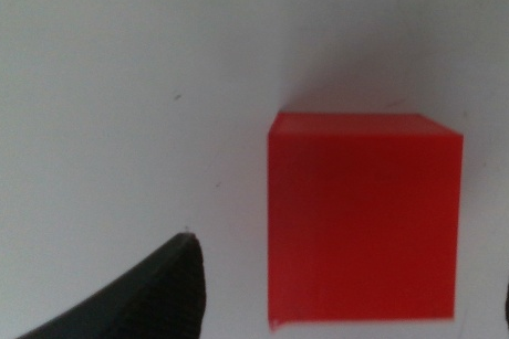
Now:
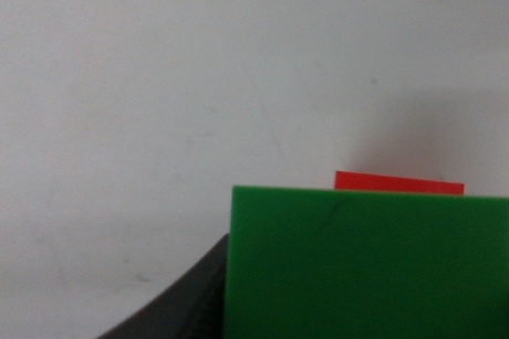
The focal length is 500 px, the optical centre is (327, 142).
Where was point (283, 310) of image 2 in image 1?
moved
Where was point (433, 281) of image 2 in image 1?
moved
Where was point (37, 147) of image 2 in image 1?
out of view
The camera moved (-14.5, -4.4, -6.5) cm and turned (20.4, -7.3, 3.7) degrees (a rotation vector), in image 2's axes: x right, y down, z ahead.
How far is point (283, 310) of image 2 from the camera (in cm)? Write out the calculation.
Match in image 1: it moved, so can't triangulate
Estimated depth ≈ 9.4 cm
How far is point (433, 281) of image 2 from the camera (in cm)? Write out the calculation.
Match in image 1: it moved, so can't triangulate
Estimated depth ≈ 9.5 cm
